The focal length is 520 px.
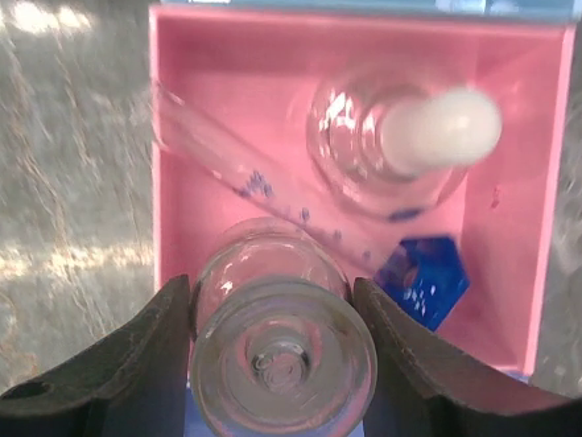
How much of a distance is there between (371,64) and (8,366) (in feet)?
0.821

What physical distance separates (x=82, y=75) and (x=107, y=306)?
12.4cm

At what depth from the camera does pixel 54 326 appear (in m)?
0.281

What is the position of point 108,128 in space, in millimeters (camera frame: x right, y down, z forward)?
(-95, -47, 266)

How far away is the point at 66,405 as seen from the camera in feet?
0.208

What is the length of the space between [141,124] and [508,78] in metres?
0.183

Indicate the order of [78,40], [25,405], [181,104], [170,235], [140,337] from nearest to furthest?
1. [25,405]
2. [140,337]
3. [181,104]
4. [170,235]
5. [78,40]

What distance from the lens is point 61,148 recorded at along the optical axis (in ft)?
0.870

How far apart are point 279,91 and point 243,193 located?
8.3cm

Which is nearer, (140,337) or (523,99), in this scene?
(140,337)

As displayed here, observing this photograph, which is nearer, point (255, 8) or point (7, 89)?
point (255, 8)

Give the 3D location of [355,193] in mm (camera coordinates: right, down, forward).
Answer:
(29, -11, 233)

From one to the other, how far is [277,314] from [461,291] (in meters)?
0.166

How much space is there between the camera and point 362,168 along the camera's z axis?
0.735ft

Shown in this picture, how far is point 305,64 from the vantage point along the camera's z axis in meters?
0.251

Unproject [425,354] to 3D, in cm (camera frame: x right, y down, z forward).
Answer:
(2.4, 2.4, 9.1)

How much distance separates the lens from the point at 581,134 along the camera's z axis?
10.29 inches

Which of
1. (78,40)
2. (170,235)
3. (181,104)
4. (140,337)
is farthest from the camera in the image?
(78,40)

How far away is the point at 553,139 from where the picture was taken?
0.213 m

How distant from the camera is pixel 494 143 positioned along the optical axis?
0.171 m

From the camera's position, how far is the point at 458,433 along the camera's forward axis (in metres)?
0.063

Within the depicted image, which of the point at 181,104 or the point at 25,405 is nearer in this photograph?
the point at 25,405

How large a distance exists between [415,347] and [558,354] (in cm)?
27.2
